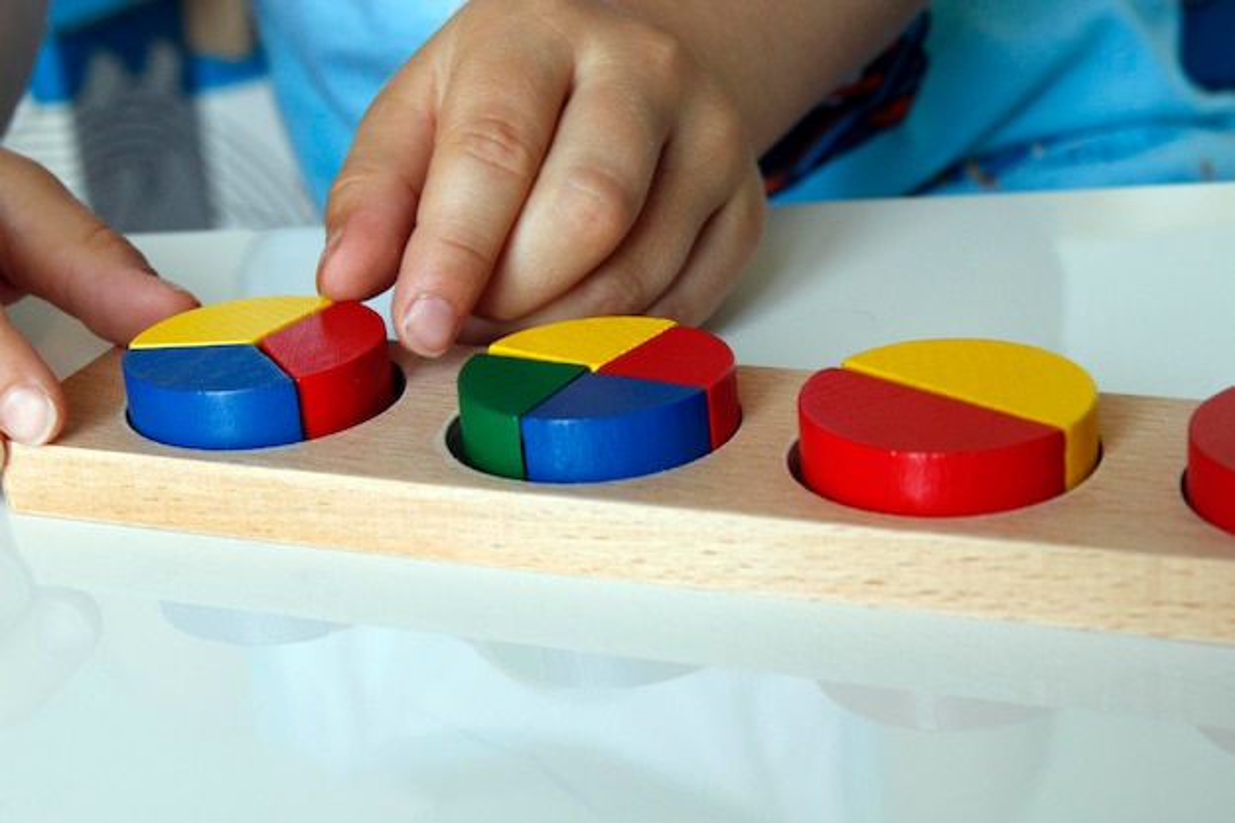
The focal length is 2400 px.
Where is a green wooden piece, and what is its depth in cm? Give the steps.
Position in the image: (504, 407)
Opposite edges: (472, 466), (529, 360)
Size in the image = √((529 - 472)² + (466 - 360)²) = 120 px
Physical size ≈ 2.1 cm
Distance from the camera = focal length × physical size / size in the image = 2400 × 2.1 / 120 = 42.0 cm
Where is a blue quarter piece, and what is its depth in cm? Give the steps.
Position in the image: (614, 429)
Opposite edges: (523, 443), (707, 417)
Size in the image = √((707 - 523)² + (443 - 417)²) = 186 px
Physical size ≈ 3.1 cm
Distance from the camera = focal length × physical size / size in the image = 2400 × 3.1 / 186 = 40.0 cm
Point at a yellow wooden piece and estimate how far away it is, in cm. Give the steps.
Position in the image: (1001, 385)
Opposite edges: (857, 354), (1095, 419)
Size in the image = √((1095 - 857)² + (419 - 354)²) = 247 px
Physical size ≈ 4.1 cm
Distance from the camera = focal length × physical size / size in the image = 2400 × 4.1 / 247 = 39.8 cm
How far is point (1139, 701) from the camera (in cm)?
35.7
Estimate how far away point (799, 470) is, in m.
0.411
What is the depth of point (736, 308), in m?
0.523
